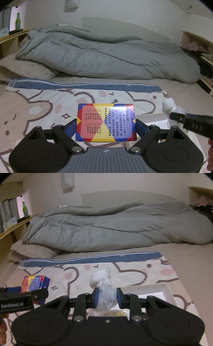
1. What's the distance to the rumpled grey duvet near x=106, y=57 from the camera position? I need it in meters. Just the number.
0.625
2. What's the distance to the surface at x=161, y=108 from the camera position? I need it in meters. Just the number.
0.470
3. What's the distance to the beige pillow near x=26, y=69 from the camera position? I need it in meters. Just the number.
0.410
